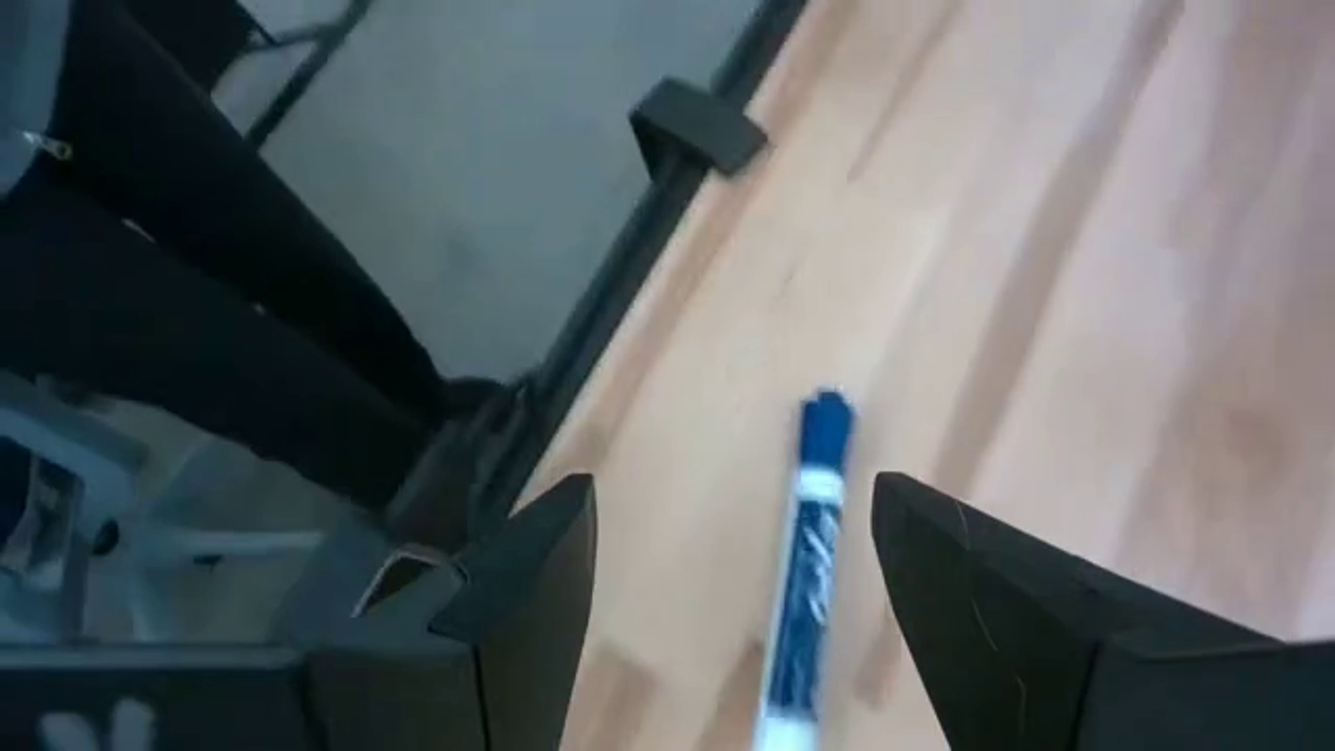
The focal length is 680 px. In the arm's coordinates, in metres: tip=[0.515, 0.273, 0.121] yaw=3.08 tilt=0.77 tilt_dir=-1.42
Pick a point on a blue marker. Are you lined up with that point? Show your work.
Blue marker: at (789, 685)
Spot straight below the gripper: (774, 574)
Offset right in the image ~ 0.003 m
Offset up in the image ~ -0.032 m
Image right, in the arm's axes = (cos(yaw), sin(yaw)) = (cos(3.08), sin(3.08)) = (-0.998, 0.062)
Image up, in the arm's axes = (-sin(yaw), cos(yaw)) = (-0.062, -0.998)
Move = offset right * image right + offset up * image up = 0.003 * (-0.998, 0.062) + (-0.032) * (-0.062, -0.998) = (-0.001, 0.032) m
Goal = tip + move = (0.515, 0.273) + (-0.001, 0.032) = (0.514, 0.305) m
Length of the move = sqrt((-0.001)**2 + 0.032**2) = 0.032 m
Lined up (within 0.02 m)? 0.032 >= 0.02, so no
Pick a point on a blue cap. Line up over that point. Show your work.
Blue cap: at (827, 409)
Spot straight below the gripper: (774, 574)
Offset right in the image ~ 0.021 m
Offset up in the image ~ 0.053 m
Image right, in the arm's axes = (cos(yaw), sin(yaw)) = (cos(3.08), sin(3.08)) = (-0.998, 0.062)
Image up, in the arm's axes = (-sin(yaw), cos(yaw)) = (-0.062, -0.998)
Move = offset right * image right + offset up * image up = 0.021 * (-0.998, 0.062) + 0.053 * (-0.062, -0.998) = (-0.024, -0.052) m
Goal = tip + move = (0.515, 0.273) + (-0.024, -0.052) = (0.491, 0.221) m
Length of the move = sqrt((-0.024)**2 + (-0.052)**2) = 0.057 m
Lined up to begin with (within 0.02 m)? 0.057 >= 0.02, so no
